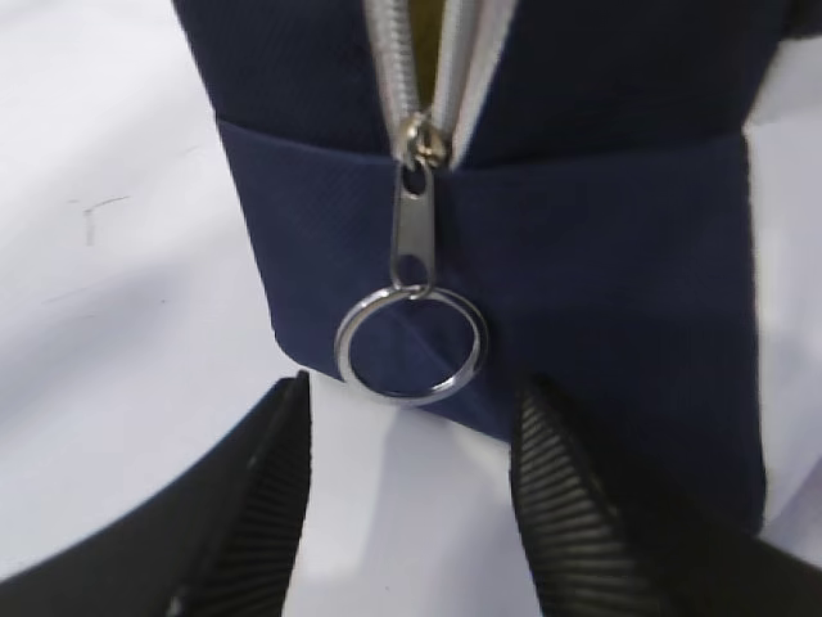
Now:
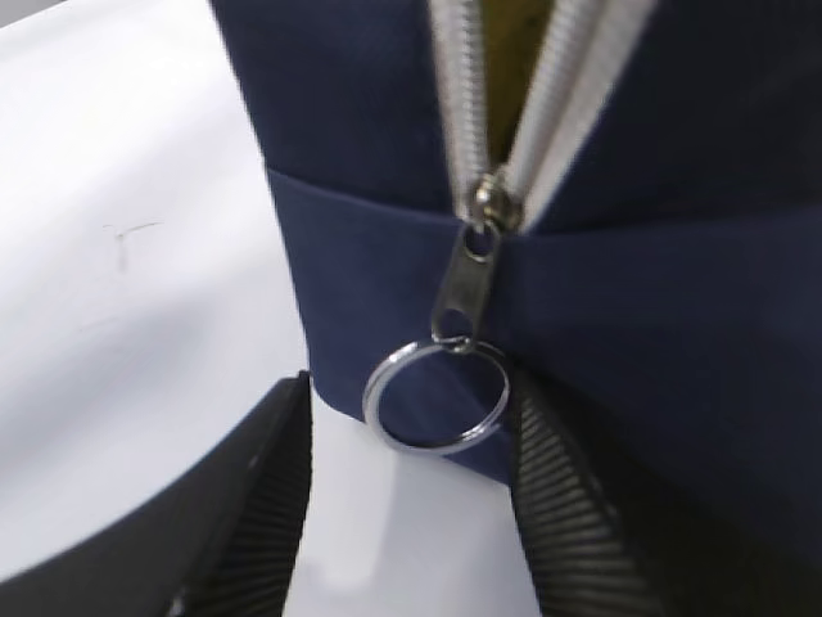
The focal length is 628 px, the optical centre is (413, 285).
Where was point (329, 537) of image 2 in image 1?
hidden
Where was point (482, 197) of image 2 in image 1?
[411, 134]
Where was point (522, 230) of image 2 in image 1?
[451, 166]
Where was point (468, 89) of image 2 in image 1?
[394, 29]
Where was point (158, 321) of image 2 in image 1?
[126, 291]
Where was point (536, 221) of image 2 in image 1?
[462, 156]
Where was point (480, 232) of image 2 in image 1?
[413, 169]
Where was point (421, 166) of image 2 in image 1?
[358, 107]
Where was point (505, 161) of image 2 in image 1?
[432, 98]
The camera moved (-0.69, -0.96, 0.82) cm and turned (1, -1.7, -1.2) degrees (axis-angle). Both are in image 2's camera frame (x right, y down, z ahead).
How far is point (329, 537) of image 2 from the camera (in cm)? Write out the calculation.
In image 1: hidden, so can't triangulate
Depth by eye ≈ 17.7 cm
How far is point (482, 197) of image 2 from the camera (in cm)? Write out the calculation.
In image 1: (411, 134)
Lens distortion: small
Corrected for the turn = (411, 134) rotated by (-1, 1.7, 1.2) degrees = (433, 146)
Disparity in y = 146 - 197 = -51 px
Pixels from centre = 146 - 285 = -139 px
Depth = (focal length × move down - pixels from centre × move ahead) / disparity = (628 × (-0.96) - (-139) × 0.82) / (-51) = (-602.88 - (-113.98)) / (-51) = -488.9 / (-51) = 9.6 cm
